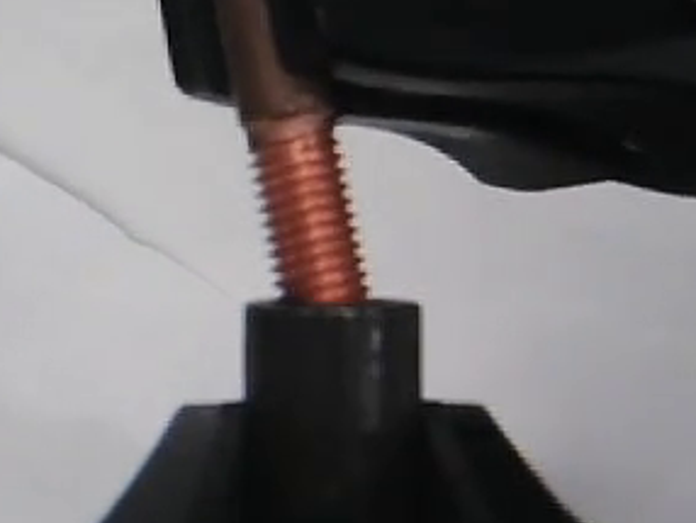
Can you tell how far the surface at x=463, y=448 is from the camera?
10.5 cm
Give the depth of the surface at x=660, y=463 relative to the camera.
70.6 cm
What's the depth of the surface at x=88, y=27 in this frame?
67.6 cm
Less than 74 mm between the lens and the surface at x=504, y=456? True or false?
false
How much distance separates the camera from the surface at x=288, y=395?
11.0 cm
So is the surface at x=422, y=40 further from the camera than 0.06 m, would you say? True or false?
true
